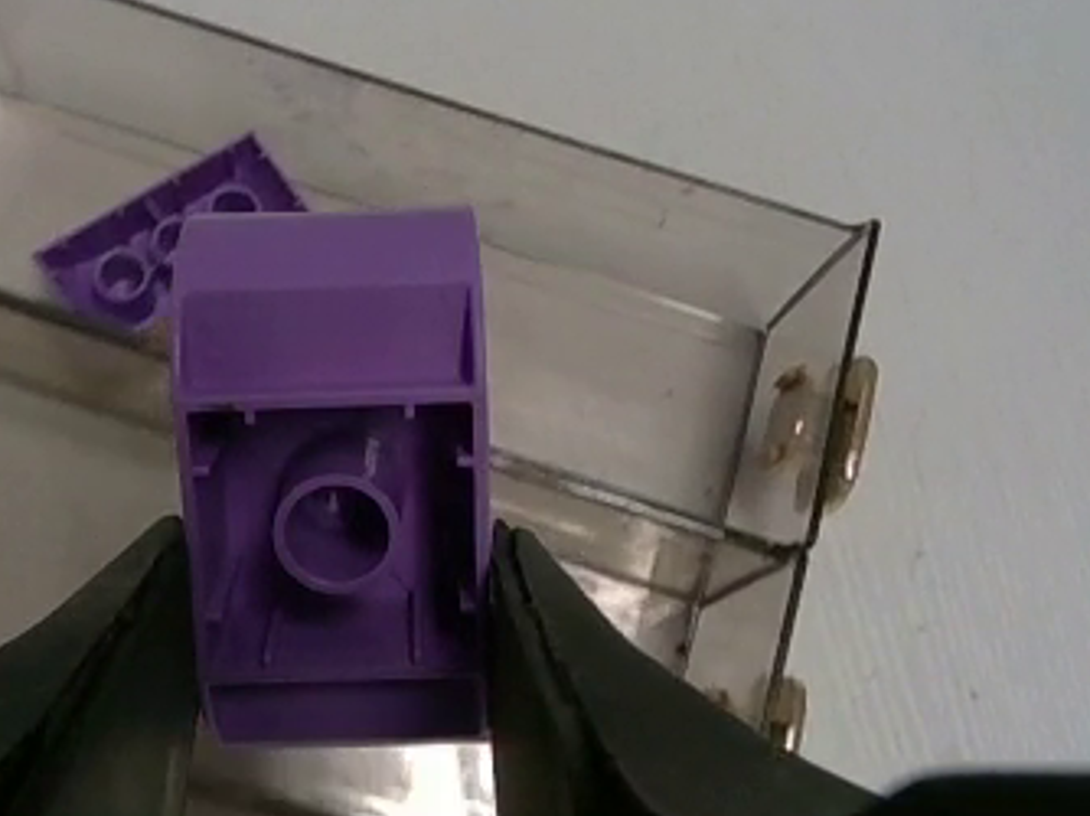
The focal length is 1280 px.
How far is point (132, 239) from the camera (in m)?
0.319
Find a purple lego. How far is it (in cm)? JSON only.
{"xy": [324, 337], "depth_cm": 12.9}
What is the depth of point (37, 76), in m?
0.335
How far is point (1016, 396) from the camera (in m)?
0.347
